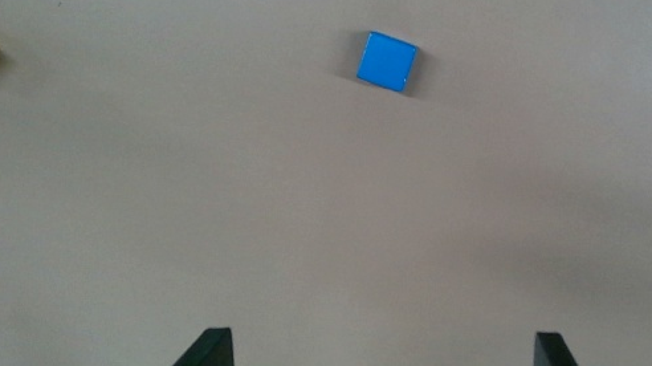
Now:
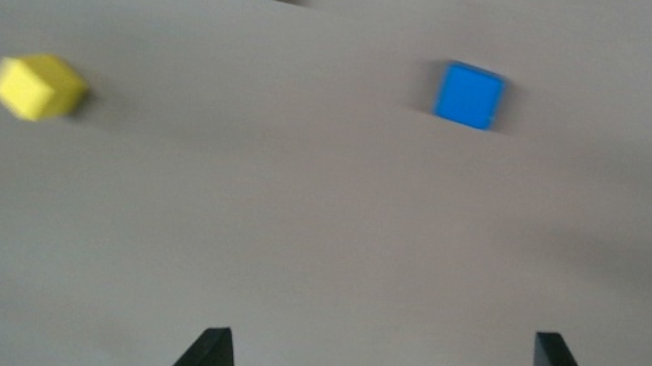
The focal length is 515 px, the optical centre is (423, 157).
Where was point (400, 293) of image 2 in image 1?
[324, 251]
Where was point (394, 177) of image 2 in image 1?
[317, 139]
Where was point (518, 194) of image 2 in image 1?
[431, 153]
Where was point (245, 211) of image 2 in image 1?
[170, 175]
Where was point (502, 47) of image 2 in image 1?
[416, 19]
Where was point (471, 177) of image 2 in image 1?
[388, 138]
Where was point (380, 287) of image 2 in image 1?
[305, 245]
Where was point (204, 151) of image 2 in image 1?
[128, 116]
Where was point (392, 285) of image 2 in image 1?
[316, 244]
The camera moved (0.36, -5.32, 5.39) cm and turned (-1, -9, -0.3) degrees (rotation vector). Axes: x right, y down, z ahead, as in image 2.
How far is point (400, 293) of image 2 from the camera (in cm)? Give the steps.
Match in image 1: (324, 251)
Lens distortion: small
With the camera's turn undone = (324, 251) rotated by (1, 9, 0.3) degrees = (406, 240)
Disparity in y = 240 - 293 = -53 px
Pixels from centre = 240 - 157 = 83 px
Depth = (focal length · move down - pixels from centre · move ahead) / disparity = (515 · (-5.32) - 83 · 5.39) / (-53) = (-2739.8 - 447.37) / (-53) = -3187.17 / (-53) = 60.1 cm
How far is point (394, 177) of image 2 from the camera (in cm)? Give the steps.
Match in image 1: (317, 139)
Lens distortion: small
With the camera's turn undone = (317, 139) rotated by (1, 9, 0.3) degrees = (399, 130)
Disparity in y = 130 - 177 = -47 px
Pixels from centre = 130 - 157 = -27 px
Depth = (focal length · move down - pixels from centre · move ahead) / disparity = (515 · (-5.32) - (-27) · 5.39) / (-47) = (-2739.8 - (-145.53)) / (-47) = -2594.27 / (-47) = 55.2 cm
